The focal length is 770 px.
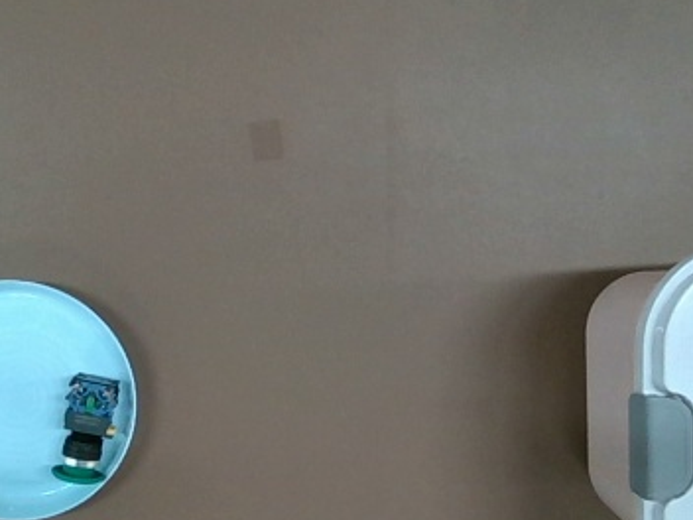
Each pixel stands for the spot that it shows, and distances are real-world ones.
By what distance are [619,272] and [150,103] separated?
38.9 centimetres

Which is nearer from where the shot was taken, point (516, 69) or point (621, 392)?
point (621, 392)

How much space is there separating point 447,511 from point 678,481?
19.5 cm

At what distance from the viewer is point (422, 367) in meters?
0.607

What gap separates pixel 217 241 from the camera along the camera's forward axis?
582 millimetres

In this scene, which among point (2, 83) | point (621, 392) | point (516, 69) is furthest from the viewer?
point (516, 69)

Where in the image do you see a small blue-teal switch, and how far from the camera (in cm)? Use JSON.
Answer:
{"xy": [93, 418], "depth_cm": 54.0}

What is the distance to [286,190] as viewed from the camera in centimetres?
58.8

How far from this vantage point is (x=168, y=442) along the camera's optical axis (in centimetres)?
58.0

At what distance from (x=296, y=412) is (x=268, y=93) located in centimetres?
24.6

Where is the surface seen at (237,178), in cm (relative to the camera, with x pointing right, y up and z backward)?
(-8.4, 6.2, -58.3)

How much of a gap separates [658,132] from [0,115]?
1.661 feet

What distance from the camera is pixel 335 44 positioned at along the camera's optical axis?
591 millimetres

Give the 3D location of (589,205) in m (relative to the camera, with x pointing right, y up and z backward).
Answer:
(0.189, 0.041, -0.622)

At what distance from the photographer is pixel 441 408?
61.0 centimetres

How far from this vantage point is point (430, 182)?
0.604 meters

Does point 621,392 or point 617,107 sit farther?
point 617,107

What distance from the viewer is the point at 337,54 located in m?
0.591
